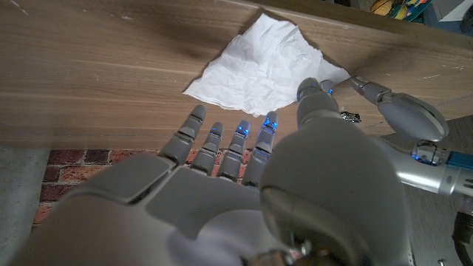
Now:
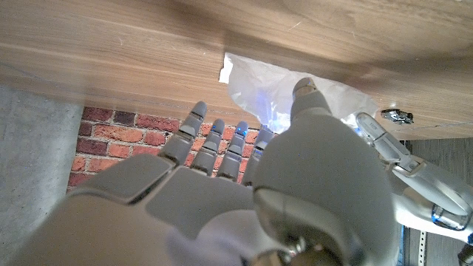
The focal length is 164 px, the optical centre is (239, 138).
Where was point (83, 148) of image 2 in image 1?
[48, 196]
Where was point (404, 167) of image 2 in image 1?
hidden
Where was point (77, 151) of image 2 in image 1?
[41, 201]
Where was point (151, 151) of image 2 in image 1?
hidden
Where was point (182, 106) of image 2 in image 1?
[159, 134]
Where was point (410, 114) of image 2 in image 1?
[357, 115]
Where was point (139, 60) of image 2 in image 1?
[114, 93]
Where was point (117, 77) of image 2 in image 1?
[90, 112]
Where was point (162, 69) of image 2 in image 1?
[137, 99]
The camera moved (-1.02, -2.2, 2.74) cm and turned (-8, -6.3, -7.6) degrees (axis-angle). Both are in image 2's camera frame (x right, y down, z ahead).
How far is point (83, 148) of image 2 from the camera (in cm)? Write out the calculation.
Same point in image 1: (48, 196)
Lens distortion: small
Corrected for the turn = (48, 196) rotated by (8, 6.3, 7.6) degrees = (86, 146)
Shift in x = 86 - 83 = 3 px, too small to triangulate
Estimated depth ≈ 71.0 cm
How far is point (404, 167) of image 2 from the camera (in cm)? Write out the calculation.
Same point in image 1: hidden, so can't triangulate
Estimated depth ≈ 16.7 cm
